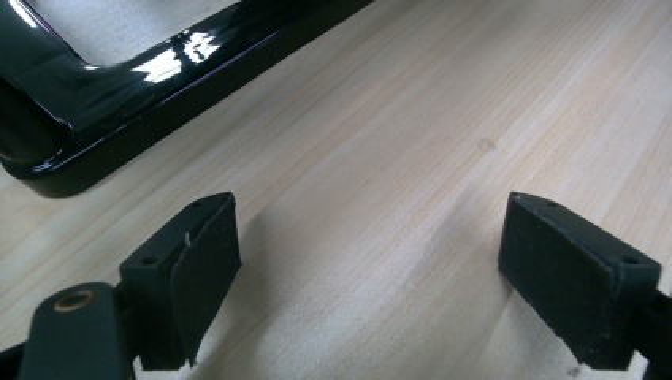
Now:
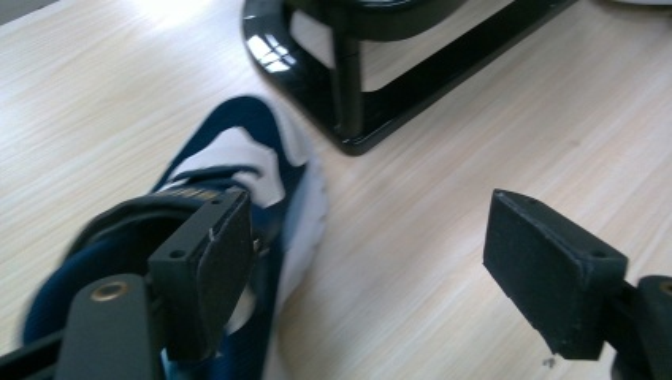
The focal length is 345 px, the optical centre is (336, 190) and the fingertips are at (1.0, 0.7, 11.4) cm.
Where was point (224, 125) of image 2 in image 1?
out of view
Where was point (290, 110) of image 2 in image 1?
out of view
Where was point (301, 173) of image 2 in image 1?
out of view
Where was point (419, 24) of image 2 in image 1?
out of view
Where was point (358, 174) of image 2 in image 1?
[58, 238]
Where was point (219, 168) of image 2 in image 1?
out of view
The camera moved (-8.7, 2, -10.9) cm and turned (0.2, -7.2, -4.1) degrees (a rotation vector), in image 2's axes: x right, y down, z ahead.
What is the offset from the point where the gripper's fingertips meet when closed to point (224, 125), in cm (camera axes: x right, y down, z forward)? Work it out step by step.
Match in image 1: out of view, so can't triangulate
Estimated depth: about 18.8 cm
Right of the camera = (x - centre x) * depth / focal length = (224 - 336) * 18.8 / 345 = -6.1 cm
Down from the camera = (y - centre y) * depth / focal length = (125 - 190) * 18.8 / 345 = -3.5 cm
Offset = (right, down, depth) - fingertips = (-6.1, -3.5, 18.8) - (1.0, 0.7, 11.4) = (-7.1, -4.2, 7.4) cm
Would the fingertips close on that exact spot? no
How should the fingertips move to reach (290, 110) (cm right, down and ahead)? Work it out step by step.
Match in image 1: out of view, so can't triangulate
Estimated depth: about 25.4 cm
Right of the camera = (x - centre x) * depth / focal length = (290 - 336) * 25.4 / 345 = -3.4 cm
Down from the camera = (y - centre y) * depth / focal length = (110 - 190) * 25.4 / 345 = -5.9 cm
Offset = (right, down, depth) - fingertips = (-3.4, -5.9, 25.4) - (1.0, 0.7, 11.4) = (-4.4, -6.6, 14.0) cm
Would the fingertips close on that exact spot? no
